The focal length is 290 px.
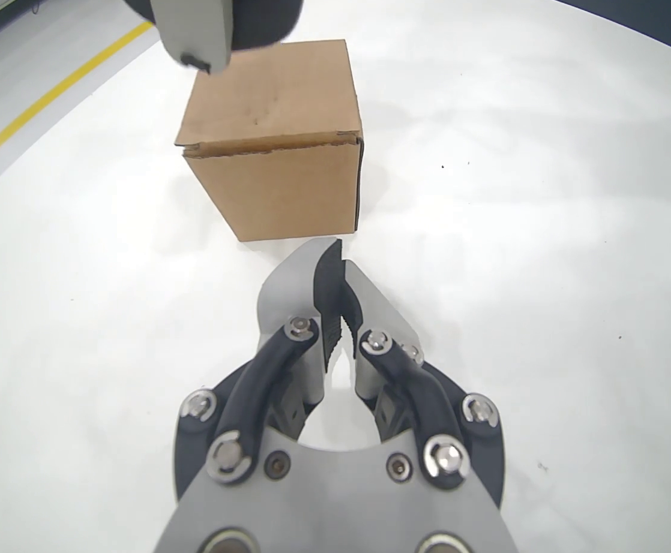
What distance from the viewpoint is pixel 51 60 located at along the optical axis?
1392 millimetres

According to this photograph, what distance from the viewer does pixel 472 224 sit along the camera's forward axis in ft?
0.648

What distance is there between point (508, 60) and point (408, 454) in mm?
360

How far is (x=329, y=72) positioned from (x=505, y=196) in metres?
0.151

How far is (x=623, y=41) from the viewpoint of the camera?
281mm

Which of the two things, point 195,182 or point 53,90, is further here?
point 53,90

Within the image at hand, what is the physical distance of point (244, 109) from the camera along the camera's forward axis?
0.129 m

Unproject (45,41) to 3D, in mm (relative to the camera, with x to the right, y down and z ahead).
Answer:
(-1750, -1409, 1481)

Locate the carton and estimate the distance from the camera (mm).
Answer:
[275,143], 125 mm

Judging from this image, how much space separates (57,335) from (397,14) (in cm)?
43.6

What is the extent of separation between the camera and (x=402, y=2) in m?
0.311

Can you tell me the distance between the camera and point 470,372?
16.1cm

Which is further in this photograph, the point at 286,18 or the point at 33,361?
the point at 33,361

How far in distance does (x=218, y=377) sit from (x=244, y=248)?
3.29 inches

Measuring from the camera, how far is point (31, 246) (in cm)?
20.5

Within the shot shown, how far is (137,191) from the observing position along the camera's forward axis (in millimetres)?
220

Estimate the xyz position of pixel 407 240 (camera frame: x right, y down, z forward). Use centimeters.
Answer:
(4.9, -2.5, 19.5)
